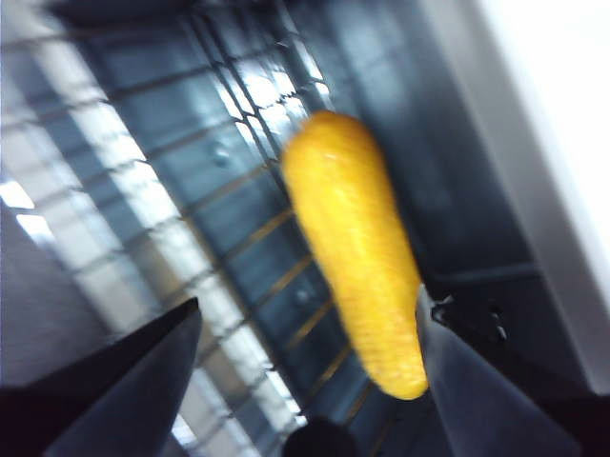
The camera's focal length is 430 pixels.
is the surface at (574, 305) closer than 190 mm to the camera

Yes

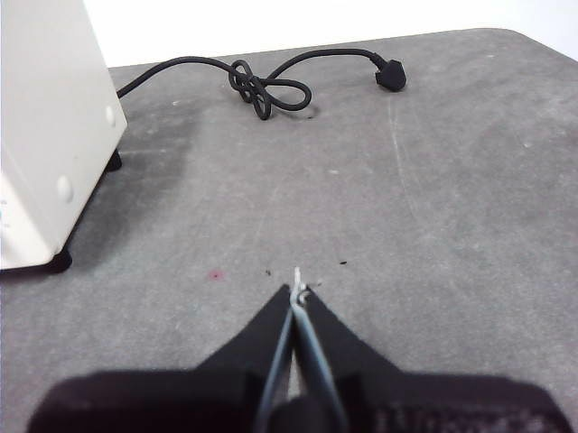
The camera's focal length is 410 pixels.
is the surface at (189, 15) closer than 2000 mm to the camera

Yes

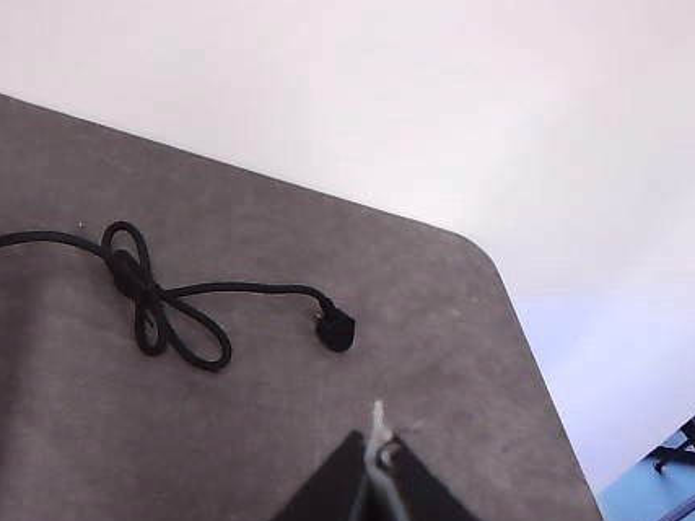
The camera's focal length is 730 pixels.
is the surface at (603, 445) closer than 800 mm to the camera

No

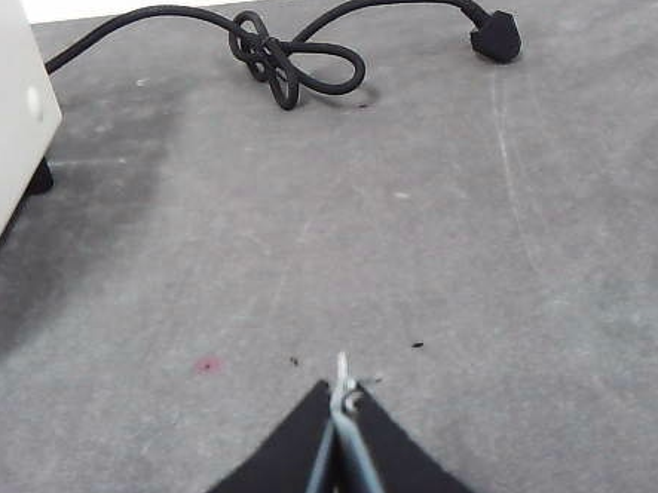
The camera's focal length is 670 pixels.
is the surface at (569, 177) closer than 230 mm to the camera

No

